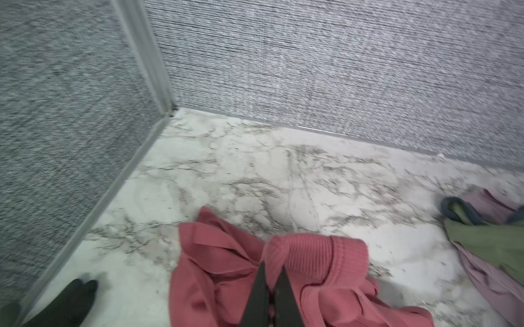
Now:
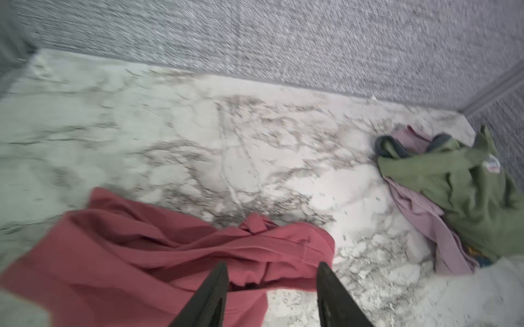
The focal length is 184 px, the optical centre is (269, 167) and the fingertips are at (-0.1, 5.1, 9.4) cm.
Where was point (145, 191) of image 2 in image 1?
[231, 214]
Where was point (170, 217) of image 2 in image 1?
[247, 239]
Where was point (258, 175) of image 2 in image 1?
[317, 216]
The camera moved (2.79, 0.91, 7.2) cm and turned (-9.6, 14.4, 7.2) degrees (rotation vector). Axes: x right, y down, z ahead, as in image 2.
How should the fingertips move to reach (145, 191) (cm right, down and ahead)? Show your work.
In image 1: (231, 214)
Lens distortion: small
Corrected for the turn = (231, 214) rotated by (9.6, -14.4, -7.2) degrees = (186, 192)
Disparity in x = 186 - 145 = 41 px
Pixels from centre = 186 - 269 = -83 px
Depth = (focal length * move right - pixels from centre * move ahead) / disparity = (184 * 2.79 - (-83) * 7.2) / 41 = (513.36 - (-597.6)) / 41 = 1110.96 / 41 = 27.1 cm
Right of the camera ≈ -18.5 cm
Down from the camera ≈ 3.2 cm
Offset = (right, down, depth) - fingertips = (-18.5, 3.2, 27.1) - (-0.1, 5.1, 9.4) = (-18.4, -1.9, 17.7) cm
Would the fingertips close on that exact spot? no
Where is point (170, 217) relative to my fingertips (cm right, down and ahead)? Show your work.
In image 1: (247, 239)
Lens distortion: small
Corrected for the turn = (247, 239) rotated by (9.6, -14.4, -7.2) degrees = (208, 213)
Disparity in x = 208 - 170 = 38 px
Pixels from centre = 208 - 269 = -61 px
Depth = (focal length * move right - pixels from centre * move ahead) / disparity = (184 * 2.79 - (-61) * 7.2) / 38 = (513.36 - (-439.2)) / 38 = 952.56 / 38 = 25.1 cm
Right of the camera ≈ -13.7 cm
Down from the camera ≈ 6.4 cm
Offset = (right, down, depth) - fingertips = (-13.7, 6.4, 25.1) - (-0.1, 5.1, 9.4) = (-13.6, 1.3, 15.7) cm
Would the fingertips close on that exact spot? no
